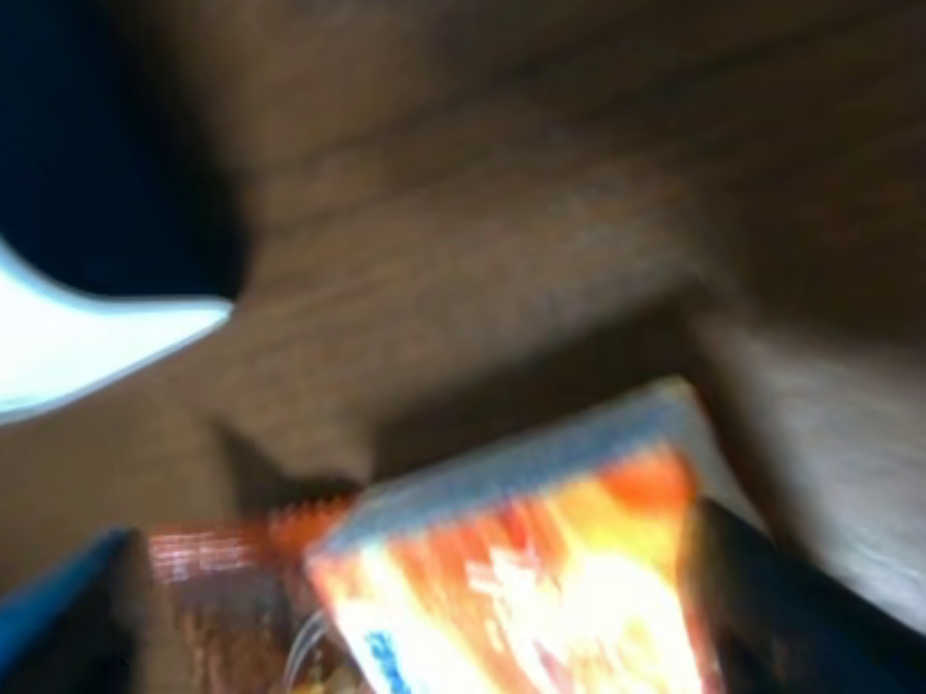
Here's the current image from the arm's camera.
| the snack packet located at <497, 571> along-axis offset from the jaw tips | 1.7 cm |
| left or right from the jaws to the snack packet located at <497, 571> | right |
